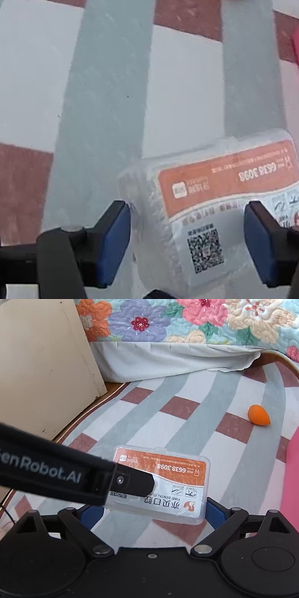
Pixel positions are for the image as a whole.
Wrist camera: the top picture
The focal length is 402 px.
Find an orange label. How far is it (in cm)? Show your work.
Pixel: (234, 175)
Opposite edges: (224, 155), (234, 195)
Apparent span = √((234 − 224)² + (195 − 155)²) = 41 px
Real span ≈ 1.7 cm
Distance = focal length × real span / apparent span = 402 × 1.7 / 41 = 16.7 cm
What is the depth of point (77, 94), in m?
0.29
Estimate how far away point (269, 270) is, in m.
0.10
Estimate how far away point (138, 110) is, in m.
0.31
